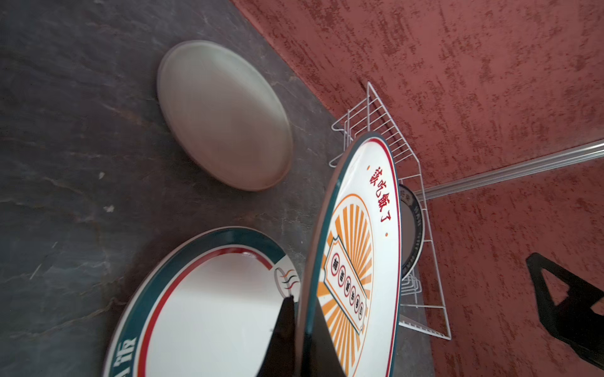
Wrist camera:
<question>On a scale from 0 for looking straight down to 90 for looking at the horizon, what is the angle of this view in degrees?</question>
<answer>around 52 degrees</answer>
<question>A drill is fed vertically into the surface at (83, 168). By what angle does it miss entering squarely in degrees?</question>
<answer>around 0 degrees</answer>
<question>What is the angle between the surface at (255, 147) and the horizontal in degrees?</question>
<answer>around 2 degrees</answer>
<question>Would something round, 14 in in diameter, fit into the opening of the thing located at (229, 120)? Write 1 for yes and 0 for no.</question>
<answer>0</answer>
